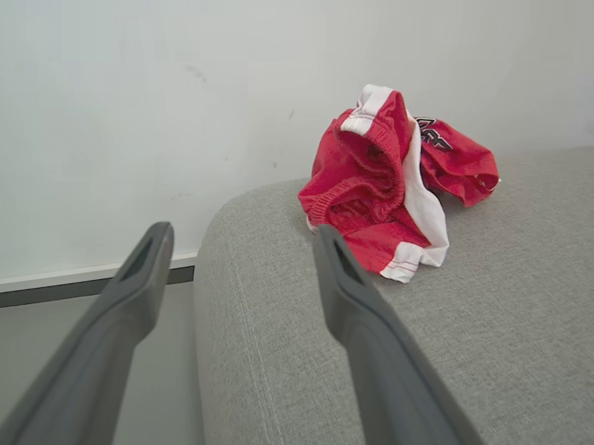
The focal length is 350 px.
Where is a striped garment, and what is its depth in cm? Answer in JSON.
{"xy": [387, 190], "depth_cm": 29.1}
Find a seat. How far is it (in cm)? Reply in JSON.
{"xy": [510, 343], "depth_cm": 20.5}
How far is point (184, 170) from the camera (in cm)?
64.8
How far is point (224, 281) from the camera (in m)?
0.330
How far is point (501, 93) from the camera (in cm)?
67.0
